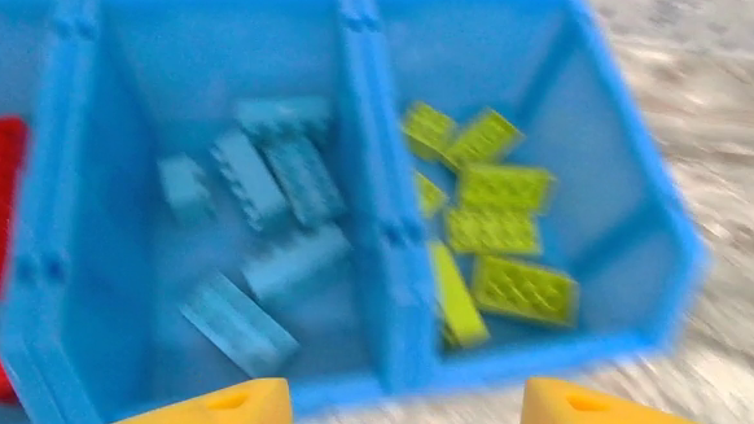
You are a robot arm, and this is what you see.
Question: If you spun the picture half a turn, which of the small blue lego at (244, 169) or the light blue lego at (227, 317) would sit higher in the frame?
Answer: the light blue lego

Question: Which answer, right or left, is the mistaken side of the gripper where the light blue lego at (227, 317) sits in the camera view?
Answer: right

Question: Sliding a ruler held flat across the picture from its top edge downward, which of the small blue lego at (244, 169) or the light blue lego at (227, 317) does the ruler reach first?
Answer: the small blue lego

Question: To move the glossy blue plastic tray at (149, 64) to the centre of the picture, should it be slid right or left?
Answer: right

